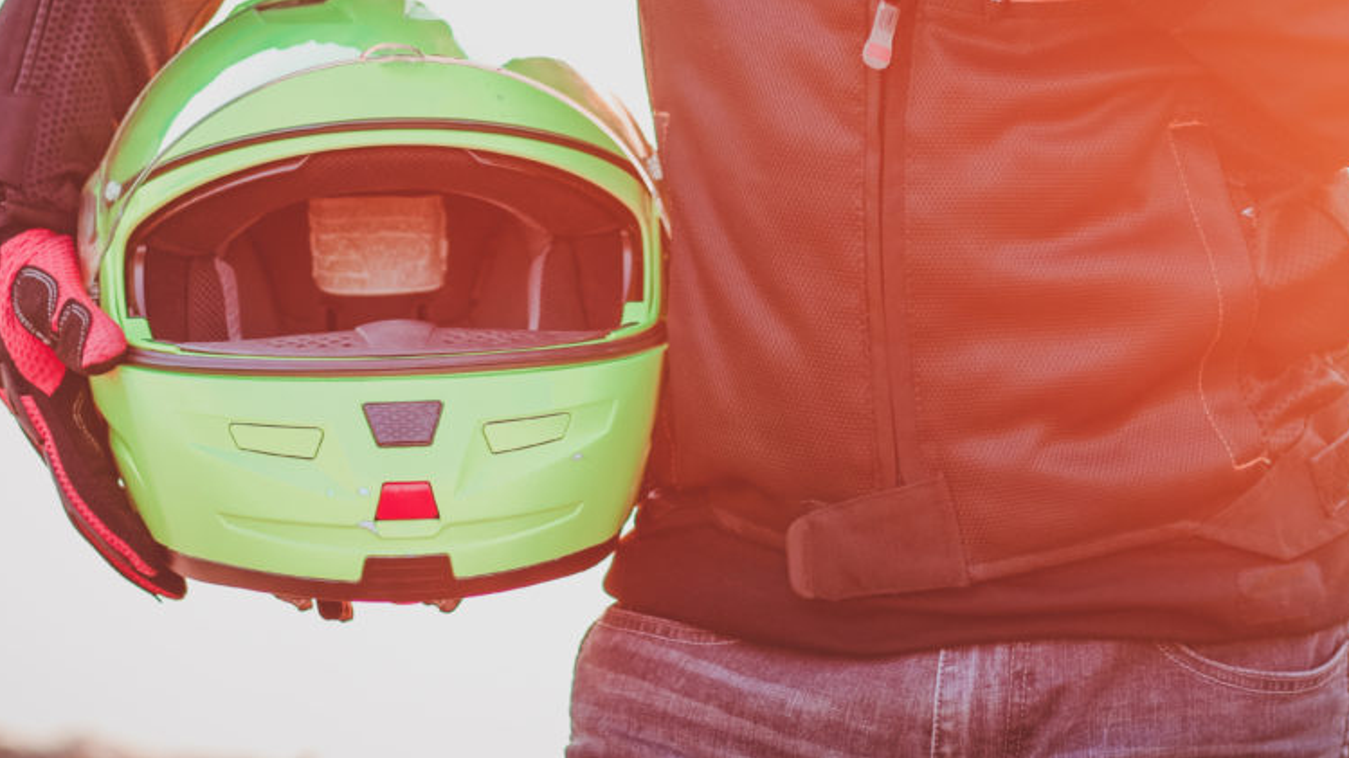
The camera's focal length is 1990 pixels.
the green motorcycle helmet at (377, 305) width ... 11.4 in.
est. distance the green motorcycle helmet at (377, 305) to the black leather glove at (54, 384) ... 6.9 in.
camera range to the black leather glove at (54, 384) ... 37.5 in.
